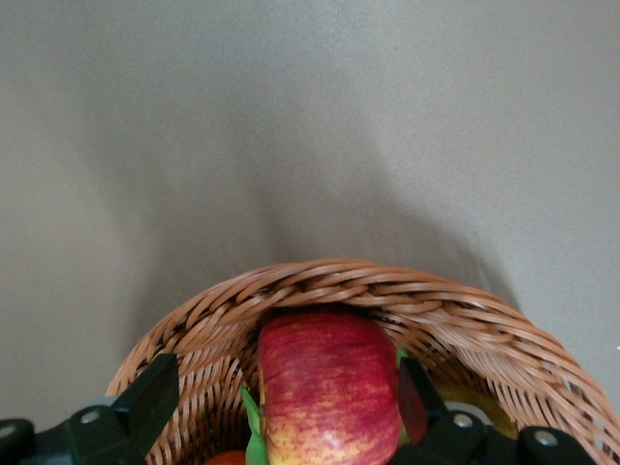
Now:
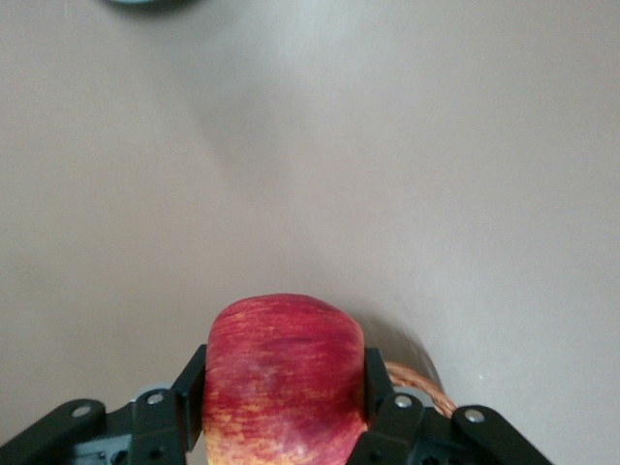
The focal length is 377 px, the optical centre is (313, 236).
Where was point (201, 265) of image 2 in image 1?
[57, 86]
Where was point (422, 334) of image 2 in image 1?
[507, 250]
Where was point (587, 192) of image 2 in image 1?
out of view
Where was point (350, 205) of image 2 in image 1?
out of view
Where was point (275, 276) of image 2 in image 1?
[205, 111]
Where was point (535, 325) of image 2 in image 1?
out of view
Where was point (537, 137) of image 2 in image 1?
out of view
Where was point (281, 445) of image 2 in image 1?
moved
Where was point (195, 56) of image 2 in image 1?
out of view
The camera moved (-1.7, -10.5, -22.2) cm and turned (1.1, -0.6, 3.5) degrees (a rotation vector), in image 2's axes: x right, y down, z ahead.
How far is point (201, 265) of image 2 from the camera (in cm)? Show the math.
Same point in image 1: (57, 86)
Lens distortion: small
With the camera's turn undone = (57, 86) rotated by (-1.1, 0.6, -3.5) degrees = (56, 111)
Parallax in y = 111 - 265 = -154 px
Pixels from centre = 111 - 236 = -125 px
Depth = (focal length × move down - pixels from centre × move ahead) / parallax = (377 × (-10.5) - (-125) × (-22.2)) / (-154) = (-3958.5 - 2775) / (-154) = -6733.5 / (-154) = 43.7 cm
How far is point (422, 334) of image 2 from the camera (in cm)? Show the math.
Same point in image 1: (507, 250)
Lens distortion: small
With the camera's turn undone = (507, 250) rotated by (-1.1, 0.6, -3.5) degrees = (513, 245)
Parallax in x = 513 - 422 = 91 px
Pixels from centre = 513 - 313 = 200 px
Depth = (focal length × move right - pixels from centre × move ahead) / parallax = (377 × (-1.7) - 200 × (-22.2)) / 91 = (-640.9 - (-4440)) / 91 = 3799.1 / 91 = 41.7 cm
